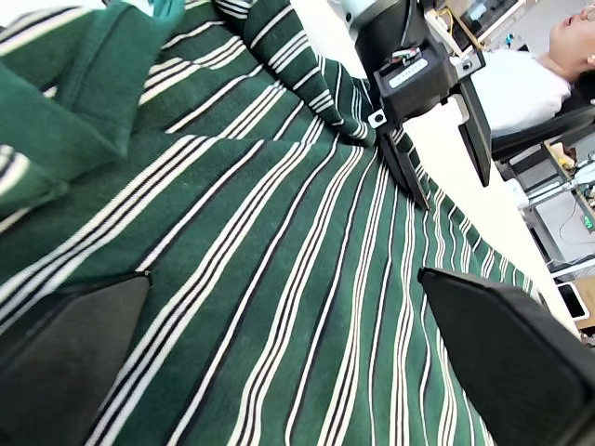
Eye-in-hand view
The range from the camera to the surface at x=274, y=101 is 188 mm.
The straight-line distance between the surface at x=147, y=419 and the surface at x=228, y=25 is 225 mm.
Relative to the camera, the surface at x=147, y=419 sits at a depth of 84 mm.
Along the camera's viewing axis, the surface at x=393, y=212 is 228 mm out.
